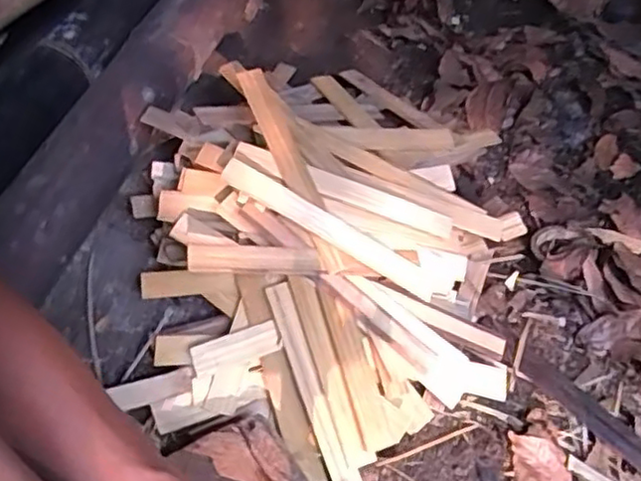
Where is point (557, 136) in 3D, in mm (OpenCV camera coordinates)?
(325, -143, 933)

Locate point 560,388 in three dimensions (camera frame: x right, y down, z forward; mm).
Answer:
(238, 146, 670)

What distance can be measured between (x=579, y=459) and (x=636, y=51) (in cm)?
68.9

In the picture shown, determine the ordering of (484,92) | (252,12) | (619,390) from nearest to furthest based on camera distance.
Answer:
(619,390), (484,92), (252,12)

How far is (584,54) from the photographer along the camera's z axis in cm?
105.7

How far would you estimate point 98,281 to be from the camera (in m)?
0.713

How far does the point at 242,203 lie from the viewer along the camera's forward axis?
0.636 m

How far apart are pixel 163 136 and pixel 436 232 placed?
1.204 feet

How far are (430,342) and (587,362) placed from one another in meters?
0.176

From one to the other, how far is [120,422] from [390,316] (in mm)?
315

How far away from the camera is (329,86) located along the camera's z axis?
831 mm

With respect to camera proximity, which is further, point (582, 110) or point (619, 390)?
point (582, 110)

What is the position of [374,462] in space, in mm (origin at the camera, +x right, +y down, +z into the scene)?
(47, 196, 599)

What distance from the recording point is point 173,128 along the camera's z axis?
0.718 metres

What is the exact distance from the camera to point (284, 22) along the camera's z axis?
3.502ft

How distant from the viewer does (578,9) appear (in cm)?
116.8

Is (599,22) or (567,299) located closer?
(567,299)

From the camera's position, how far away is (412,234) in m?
0.673

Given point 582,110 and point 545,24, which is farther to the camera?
point 545,24

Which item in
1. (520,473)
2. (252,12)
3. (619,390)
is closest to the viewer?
(520,473)

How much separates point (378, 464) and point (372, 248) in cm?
19.8

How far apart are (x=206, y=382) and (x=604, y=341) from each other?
1.348ft

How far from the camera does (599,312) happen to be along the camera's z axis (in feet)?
2.406
